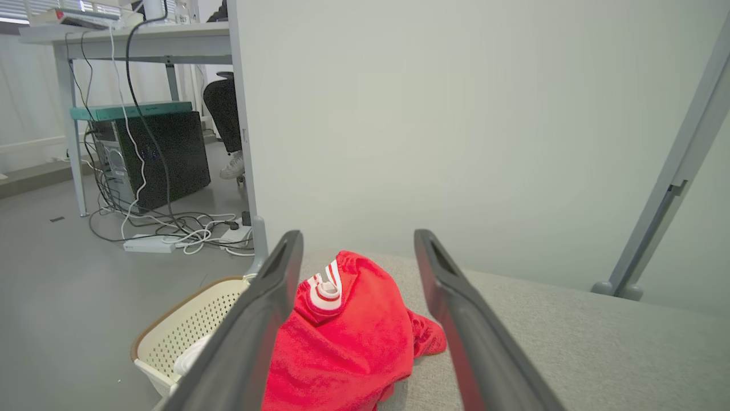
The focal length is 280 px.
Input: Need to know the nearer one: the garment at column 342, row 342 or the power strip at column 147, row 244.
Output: the garment
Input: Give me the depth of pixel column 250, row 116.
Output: approx. 30 in
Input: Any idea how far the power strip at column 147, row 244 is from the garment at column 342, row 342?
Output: approx. 50 in
